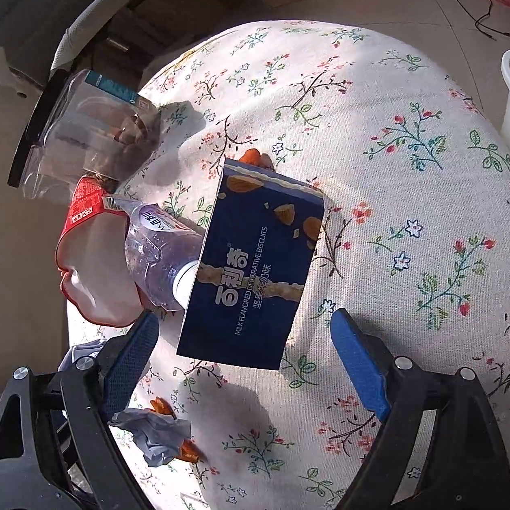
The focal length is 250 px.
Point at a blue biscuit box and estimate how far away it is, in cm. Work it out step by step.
Pixel: (257, 266)
Edges: (199, 255), (305, 284)
Size in pixels = sqrt((305 - 199)**2 + (284 - 255)**2) = 110 px
Actual size ~ 5.4 cm
Depth = focal length * actual size / size in pixels = 250 * 5.4 / 110 = 12.3 cm
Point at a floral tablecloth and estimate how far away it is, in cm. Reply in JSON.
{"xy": [428, 225], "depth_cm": 10.0}
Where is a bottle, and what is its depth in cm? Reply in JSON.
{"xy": [160, 258], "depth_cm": 14.3}
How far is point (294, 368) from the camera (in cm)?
12.9
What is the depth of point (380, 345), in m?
0.084
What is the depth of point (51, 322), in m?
0.902
